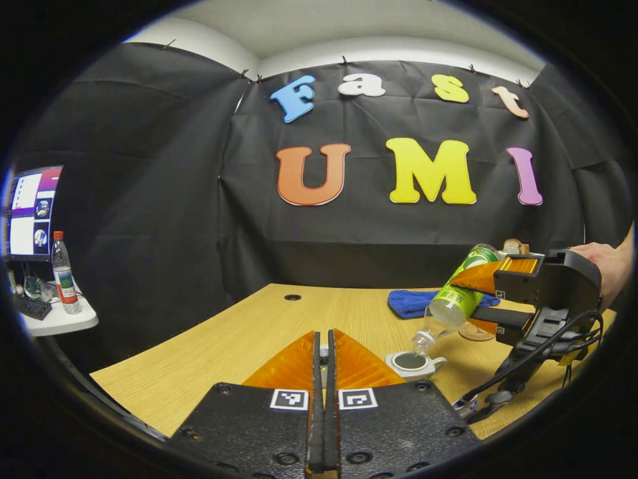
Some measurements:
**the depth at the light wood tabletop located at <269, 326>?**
Approximately 41.6 centimetres.

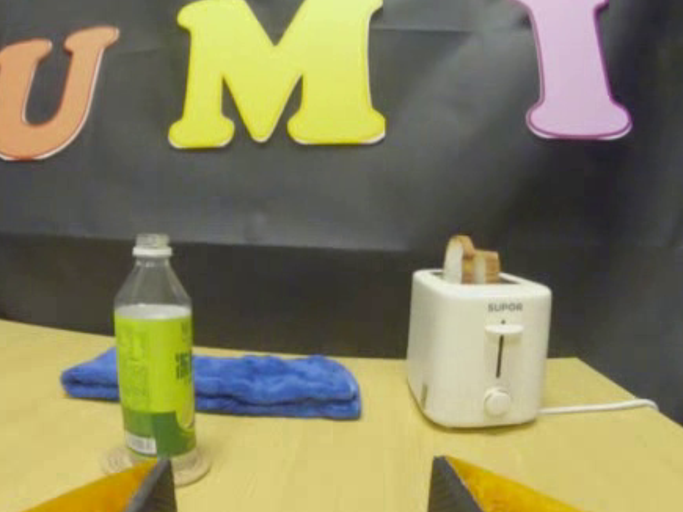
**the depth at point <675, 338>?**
Approximately 61.5 centimetres.

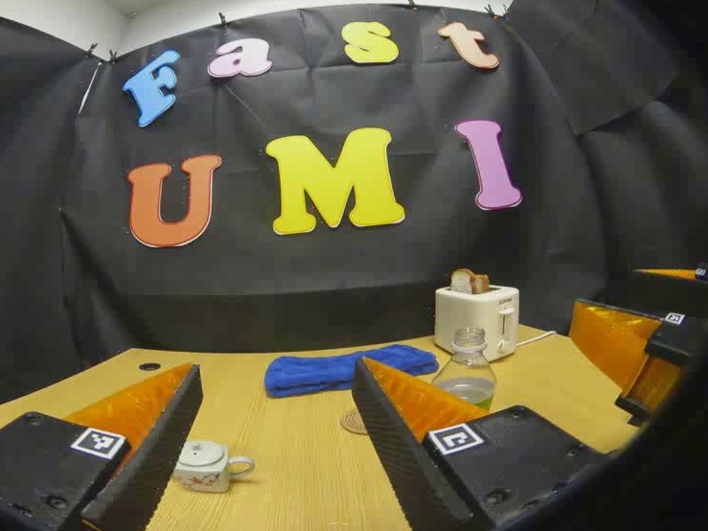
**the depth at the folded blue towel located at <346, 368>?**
Approximately 54.3 centimetres.

